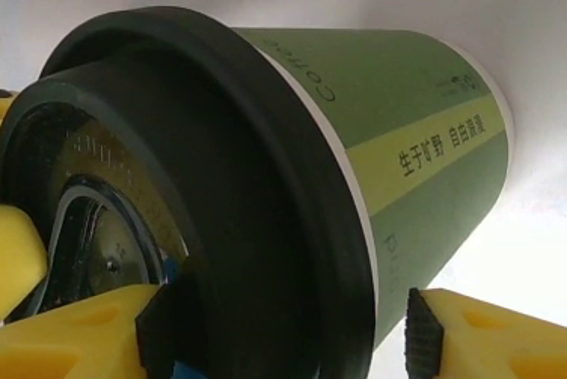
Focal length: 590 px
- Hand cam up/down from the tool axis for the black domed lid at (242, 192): up
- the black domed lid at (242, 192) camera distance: 9 cm
